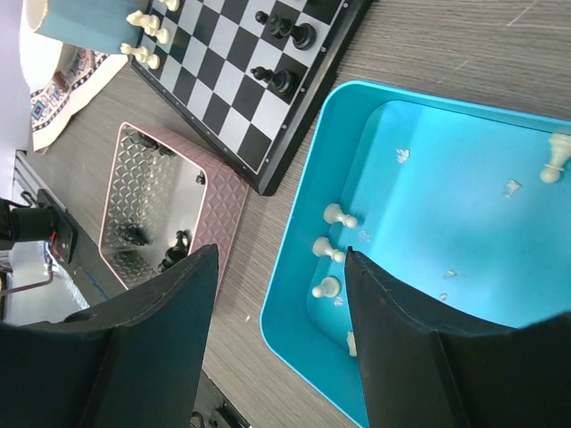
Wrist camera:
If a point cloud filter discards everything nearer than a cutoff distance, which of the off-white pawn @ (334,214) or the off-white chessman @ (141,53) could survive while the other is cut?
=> The off-white chessman
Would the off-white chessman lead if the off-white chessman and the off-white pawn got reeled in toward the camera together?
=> No
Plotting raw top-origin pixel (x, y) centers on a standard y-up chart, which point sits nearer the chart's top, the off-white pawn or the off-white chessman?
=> The off-white pawn
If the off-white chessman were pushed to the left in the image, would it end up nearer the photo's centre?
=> No
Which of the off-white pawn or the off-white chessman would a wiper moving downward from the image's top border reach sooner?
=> The off-white chessman
